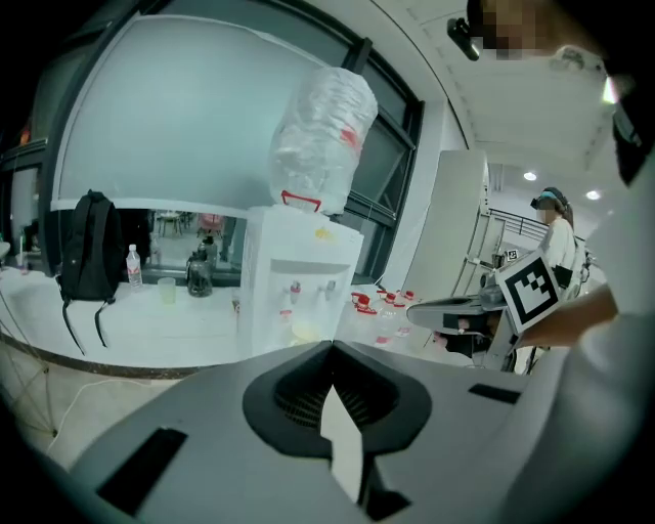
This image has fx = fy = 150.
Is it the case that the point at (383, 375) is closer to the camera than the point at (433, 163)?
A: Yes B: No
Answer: A
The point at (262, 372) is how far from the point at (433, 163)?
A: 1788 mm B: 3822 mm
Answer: A
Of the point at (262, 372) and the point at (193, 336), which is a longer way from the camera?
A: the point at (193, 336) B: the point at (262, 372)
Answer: A
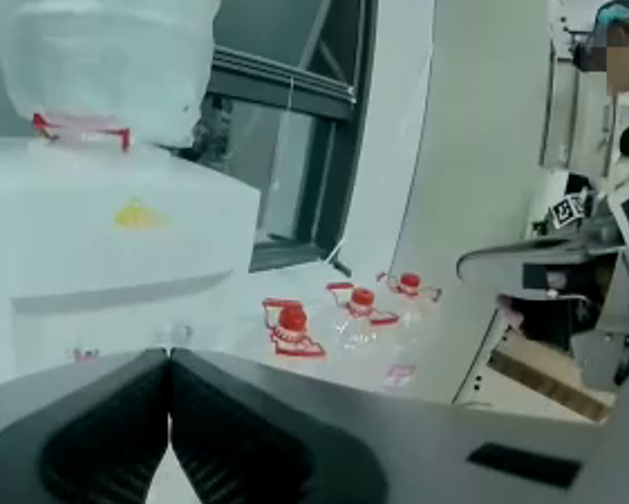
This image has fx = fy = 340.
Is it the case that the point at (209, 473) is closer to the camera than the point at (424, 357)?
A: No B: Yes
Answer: B
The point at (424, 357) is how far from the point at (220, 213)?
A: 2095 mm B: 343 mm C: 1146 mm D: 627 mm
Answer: C
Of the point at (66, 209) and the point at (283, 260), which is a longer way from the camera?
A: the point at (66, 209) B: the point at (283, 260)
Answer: B
